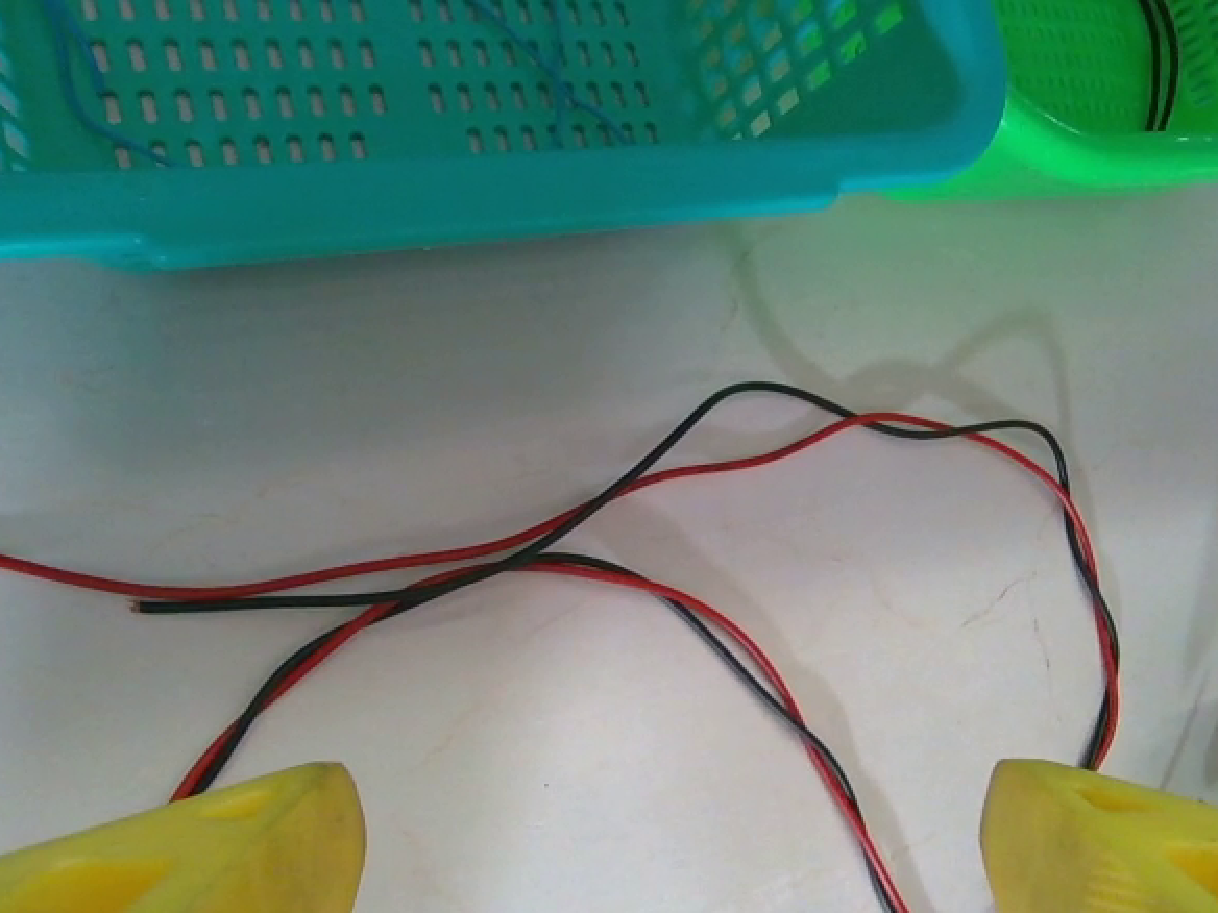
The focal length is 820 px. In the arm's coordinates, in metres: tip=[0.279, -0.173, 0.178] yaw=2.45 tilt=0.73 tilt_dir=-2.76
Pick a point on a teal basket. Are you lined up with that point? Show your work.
Teal basket: at (303, 126)
Where the gripper would land if lowered vertically: (454, 712)
Gap right in the picture ≈ -0.051 m
Gap up in the picture ≈ 0.172 m
Picture right, in the arm's axes = (cos(yaw), sin(yaw)) = (cos(2.45), sin(2.45)) = (-0.770, 0.638)
Picture up, in the arm's axes = (-sin(yaw), cos(yaw)) = (-0.638, -0.770)
Move = gap right × picture right + gap up × picture up = -0.051 × (-0.770, 0.638) + 0.172 × (-0.638, -0.770) = (-0.070, -0.165) m
New position = tip + move = (0.279, -0.173) + (-0.070, -0.165) = (0.209, -0.338) m
Distance to move = √((-0.070)² + (-0.165)²) = 0.179 m
Lined up (within 0.02 m)? 0.179 ≥ 0.02, so no
